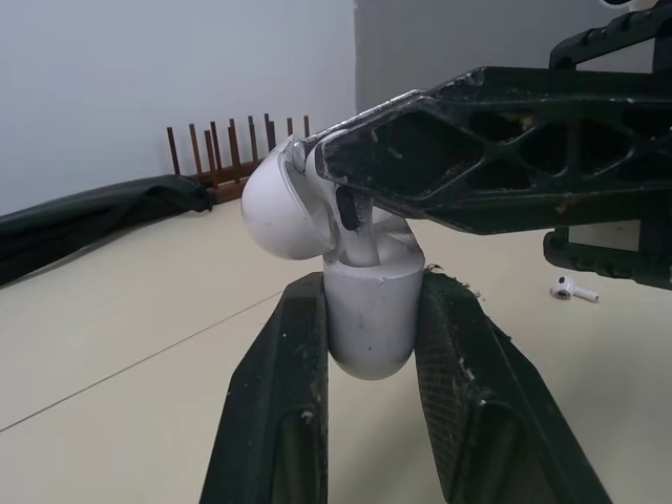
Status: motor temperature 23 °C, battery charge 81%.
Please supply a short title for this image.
Robotic Grippers Handling an Earbud Case

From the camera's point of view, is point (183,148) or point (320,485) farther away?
point (183,148)

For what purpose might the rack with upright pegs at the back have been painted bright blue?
The rack is brown, not blue.

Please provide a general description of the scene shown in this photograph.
Dark gripper fingers hold a small, open white case above a pale tabletop, while another dark mechanical arm reaches in from the right. A white earbud lies on the table to the right. A rack with upright pegs and a long bundle of black material are visible towards the back and left.

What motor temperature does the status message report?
The reported motor temperature is 23 °C.

